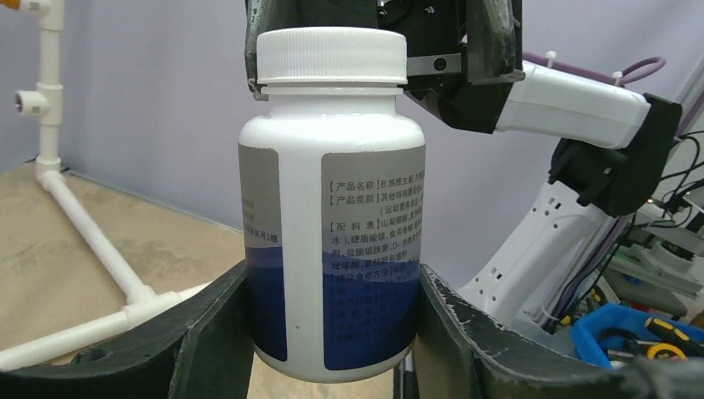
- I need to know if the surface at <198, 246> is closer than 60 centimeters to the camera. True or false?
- False.
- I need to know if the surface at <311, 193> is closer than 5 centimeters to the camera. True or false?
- False.
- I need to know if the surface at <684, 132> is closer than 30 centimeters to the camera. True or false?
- False.
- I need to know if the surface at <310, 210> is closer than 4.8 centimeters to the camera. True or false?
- False.
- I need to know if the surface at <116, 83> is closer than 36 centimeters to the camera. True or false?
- False.
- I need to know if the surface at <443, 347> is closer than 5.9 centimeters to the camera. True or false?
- False.
